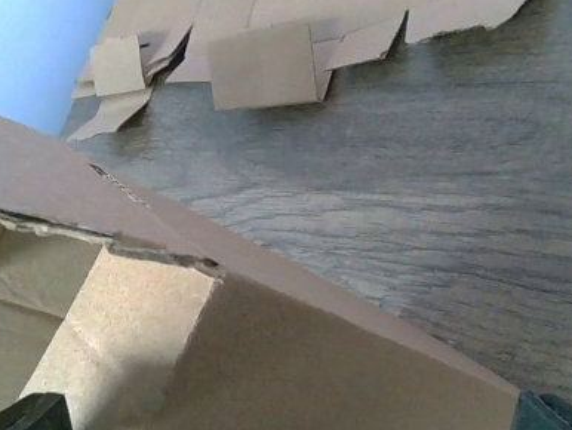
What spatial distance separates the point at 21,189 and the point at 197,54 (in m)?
0.386

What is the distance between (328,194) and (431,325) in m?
0.107

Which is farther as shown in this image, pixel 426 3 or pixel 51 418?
pixel 426 3

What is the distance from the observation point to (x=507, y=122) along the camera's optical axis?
0.276 metres

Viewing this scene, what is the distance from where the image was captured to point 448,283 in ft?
0.872

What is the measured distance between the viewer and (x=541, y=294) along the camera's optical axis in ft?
0.771

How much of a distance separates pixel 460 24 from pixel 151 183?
0.287 metres

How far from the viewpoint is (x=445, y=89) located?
0.309 m

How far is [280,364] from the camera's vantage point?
0.104 metres

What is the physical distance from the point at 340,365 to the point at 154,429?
0.040 meters

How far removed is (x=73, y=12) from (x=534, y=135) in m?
0.661

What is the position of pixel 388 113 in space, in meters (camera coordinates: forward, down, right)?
(0.331, -0.058, 0.059)

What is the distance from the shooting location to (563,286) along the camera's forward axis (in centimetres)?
23.0

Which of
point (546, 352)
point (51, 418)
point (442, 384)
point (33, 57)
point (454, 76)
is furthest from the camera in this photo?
point (33, 57)

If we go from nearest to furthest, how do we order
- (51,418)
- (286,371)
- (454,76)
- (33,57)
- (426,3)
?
(51,418) → (286,371) → (454,76) → (426,3) → (33,57)

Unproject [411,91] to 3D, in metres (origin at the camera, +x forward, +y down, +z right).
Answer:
(0.325, -0.069, 0.070)

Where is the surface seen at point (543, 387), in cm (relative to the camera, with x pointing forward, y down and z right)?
(22.2, 6.7, 9.9)

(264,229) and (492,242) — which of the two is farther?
(264,229)

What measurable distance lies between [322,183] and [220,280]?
257mm

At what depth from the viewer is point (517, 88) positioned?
27.9cm

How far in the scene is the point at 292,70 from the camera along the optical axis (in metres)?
0.367

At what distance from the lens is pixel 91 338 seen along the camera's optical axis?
0.112 metres
